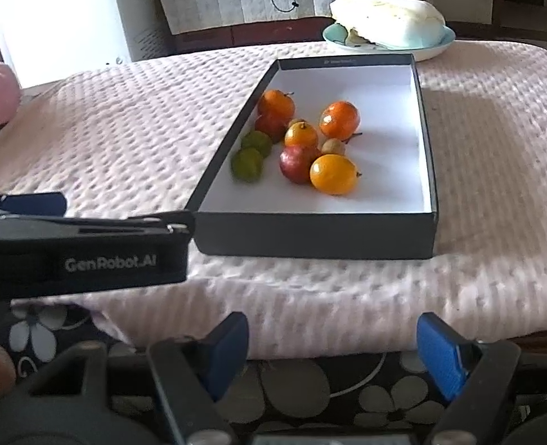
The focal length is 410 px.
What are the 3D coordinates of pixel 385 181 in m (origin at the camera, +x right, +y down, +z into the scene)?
(0.094, -0.035, 0.343)

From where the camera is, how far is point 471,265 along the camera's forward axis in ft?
0.812

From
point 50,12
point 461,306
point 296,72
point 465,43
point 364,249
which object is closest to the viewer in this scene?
point 461,306

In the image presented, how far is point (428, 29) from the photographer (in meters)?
0.513

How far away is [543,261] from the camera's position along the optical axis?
23.6 cm

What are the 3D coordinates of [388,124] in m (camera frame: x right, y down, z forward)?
(0.119, -0.103, 0.417)

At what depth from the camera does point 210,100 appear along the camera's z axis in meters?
0.541

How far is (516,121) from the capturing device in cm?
39.2

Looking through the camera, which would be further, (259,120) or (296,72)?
(296,72)

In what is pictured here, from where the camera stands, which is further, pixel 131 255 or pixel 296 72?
pixel 296 72

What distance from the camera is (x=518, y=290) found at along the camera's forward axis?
216mm

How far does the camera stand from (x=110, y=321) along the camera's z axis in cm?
25.8

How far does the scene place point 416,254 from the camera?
0.266m

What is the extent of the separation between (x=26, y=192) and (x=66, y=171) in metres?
0.060

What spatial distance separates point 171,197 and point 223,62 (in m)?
0.359

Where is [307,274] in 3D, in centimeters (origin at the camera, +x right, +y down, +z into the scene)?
(2.3, 3.5, 28.1)

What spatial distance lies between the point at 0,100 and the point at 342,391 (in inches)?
27.37

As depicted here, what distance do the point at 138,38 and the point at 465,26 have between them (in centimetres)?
172.9

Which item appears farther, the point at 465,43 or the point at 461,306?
the point at 465,43

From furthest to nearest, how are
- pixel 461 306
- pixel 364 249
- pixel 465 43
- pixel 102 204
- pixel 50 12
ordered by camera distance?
1. pixel 50 12
2. pixel 465 43
3. pixel 102 204
4. pixel 364 249
5. pixel 461 306

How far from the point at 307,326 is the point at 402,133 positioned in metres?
0.249

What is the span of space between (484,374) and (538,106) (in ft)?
1.538

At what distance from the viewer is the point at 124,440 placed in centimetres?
5.6
